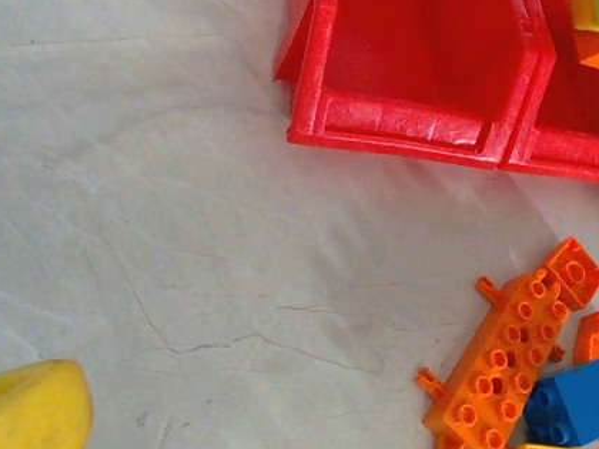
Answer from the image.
If the gripper slid straight sideways into the blue brick @ (579,401), which side of the blue brick @ (579,401), as the camera sees it, would not take the hit, left or right?
[A] right
[B] left
A
After spinning the image half a turn, is the containers @ (401,127) on the left-hand side?
[A] no
[B] yes
B
Assuming grippers parked at each side edge of the image and the closer one picks things up, will the left gripper pick up the containers @ (401,127)?
[A] no
[B] yes
A
